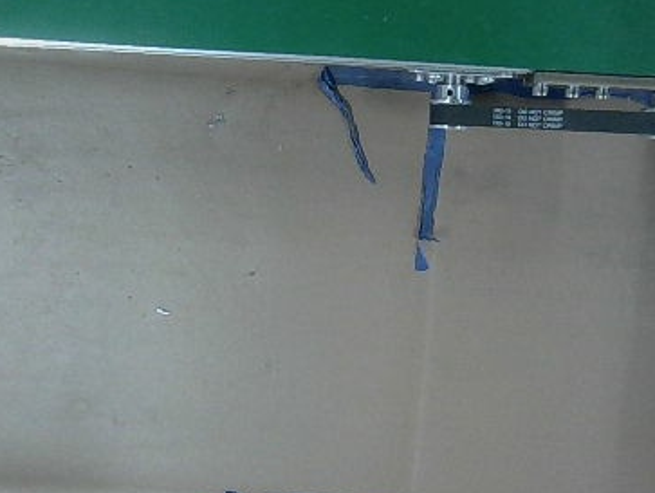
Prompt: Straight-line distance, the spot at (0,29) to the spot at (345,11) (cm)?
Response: Approximately 15.2 cm.

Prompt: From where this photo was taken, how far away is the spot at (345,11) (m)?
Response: Somewhere near 0.373 m.

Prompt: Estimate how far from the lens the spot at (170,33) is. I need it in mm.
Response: Maybe 376 mm.

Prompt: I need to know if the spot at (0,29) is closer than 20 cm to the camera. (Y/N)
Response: N.

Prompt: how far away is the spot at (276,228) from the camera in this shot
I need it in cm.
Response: The depth is 45.7 cm.

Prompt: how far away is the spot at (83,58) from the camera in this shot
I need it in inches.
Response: Approximately 17.7 in.

